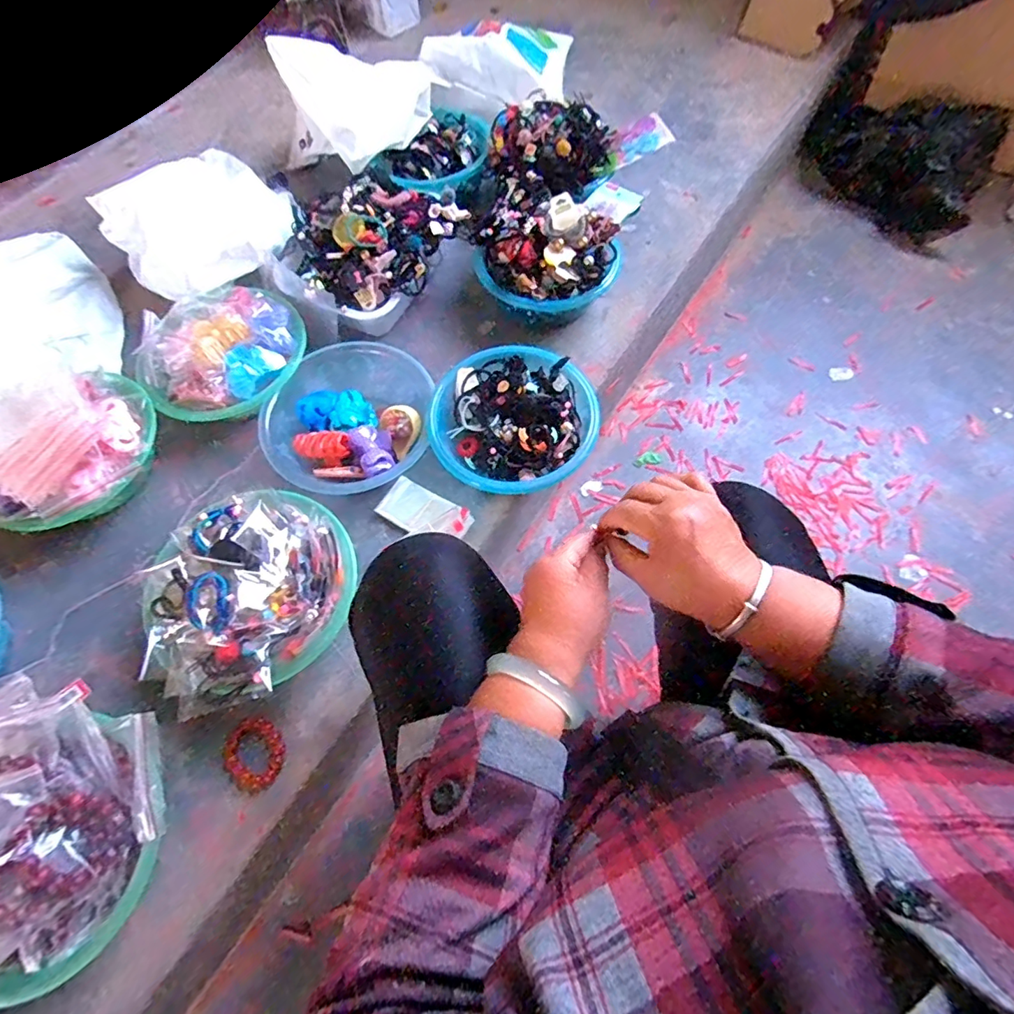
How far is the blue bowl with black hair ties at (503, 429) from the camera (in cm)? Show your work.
Opposite edges: (428, 420), (600, 420)
True span ≈ 24.3 cm
Apparent span = 600 − 428 = 172 px
Focal length ≈ 510 px
Distance = focal length × true span / apparent span = 510 × 24.3 / 172 = 72.1 cm
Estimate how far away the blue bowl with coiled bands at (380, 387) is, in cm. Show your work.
Opposite edges: (258, 418), (426, 418)
True span ≈ 24.1 cm
Apparent span = 426 − 258 = 168 px
Distance = focal length × true span / apparent span = 510 × 24.1 / 168 = 73.2 cm
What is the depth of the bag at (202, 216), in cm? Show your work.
Opposite edges: (131, 272), (288, 197)
True span ≈ 28.8 cm
Apparent span = √((288 − 131)² + (272 − 197)²) = 174 px
Distance = focal length × true span / apparent span = 510 × 28.8 / 174 = 84.4 cm
